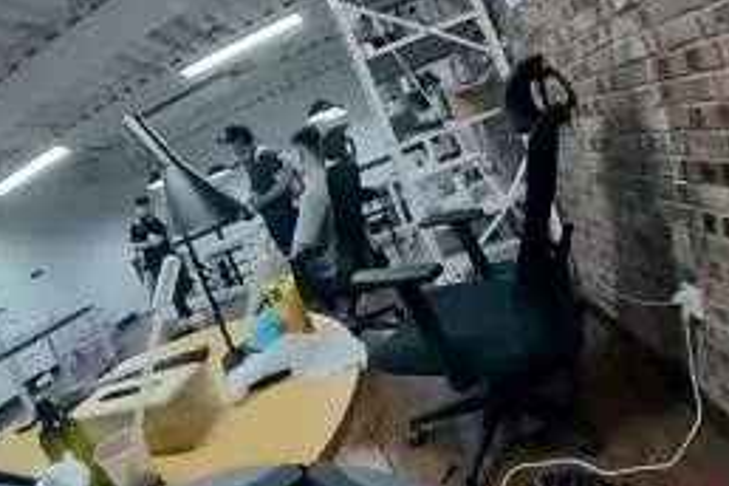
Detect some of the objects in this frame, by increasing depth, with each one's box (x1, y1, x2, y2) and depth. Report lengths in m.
- beige storage box: [73, 362, 223, 455]; 0.576 m
- white plastic bag: [226, 314, 367, 404]; 0.673 m
- black desk lamp: [122, 113, 249, 370]; 0.689 m
- yellow bottle: [254, 240, 314, 333]; 0.793 m
- beige storage box: [446, 76, 503, 122]; 1.712 m
- black office chair: [308, 127, 401, 333]; 2.298 m

